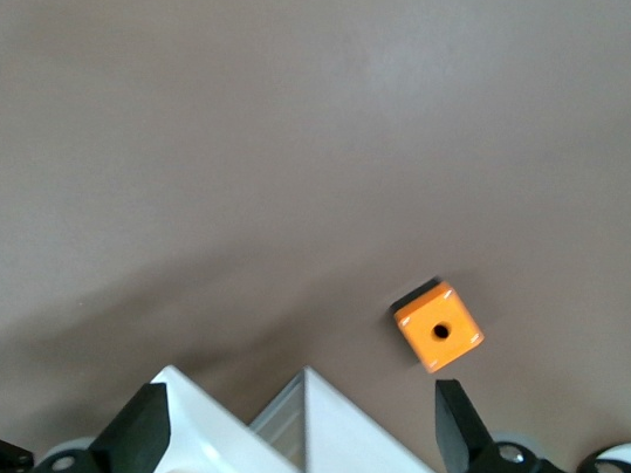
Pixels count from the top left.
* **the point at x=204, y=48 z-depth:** 539 mm.
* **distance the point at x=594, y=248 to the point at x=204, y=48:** 556 mm.
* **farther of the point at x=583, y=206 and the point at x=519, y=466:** The point at x=583, y=206.
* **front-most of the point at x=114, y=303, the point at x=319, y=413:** The point at x=319, y=413.
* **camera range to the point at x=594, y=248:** 579 mm.
